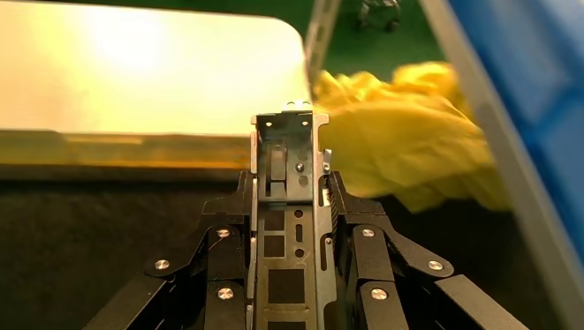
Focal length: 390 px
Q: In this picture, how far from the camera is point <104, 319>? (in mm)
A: 76
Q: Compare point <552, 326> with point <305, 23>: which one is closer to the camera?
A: point <552, 326>
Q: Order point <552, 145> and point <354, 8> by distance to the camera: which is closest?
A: point <552, 145>
